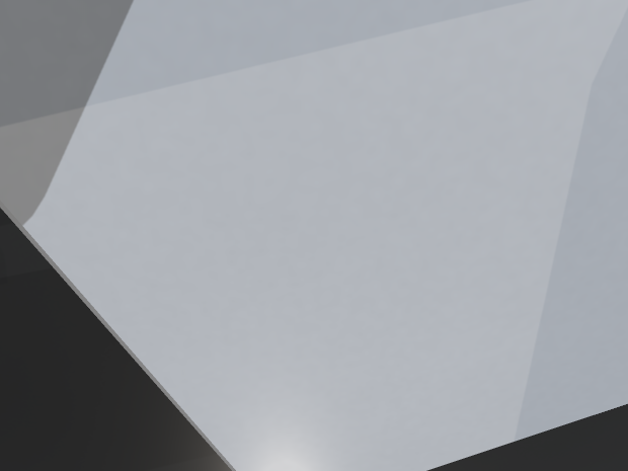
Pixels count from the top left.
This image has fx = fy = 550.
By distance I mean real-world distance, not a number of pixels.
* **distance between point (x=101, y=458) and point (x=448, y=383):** 132 mm
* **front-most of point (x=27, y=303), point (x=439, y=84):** point (x=439, y=84)
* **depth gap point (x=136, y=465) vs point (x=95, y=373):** 21 mm
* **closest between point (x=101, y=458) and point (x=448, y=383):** point (x=448, y=383)
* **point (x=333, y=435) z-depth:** 41 mm
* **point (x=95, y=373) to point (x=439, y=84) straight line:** 121 mm
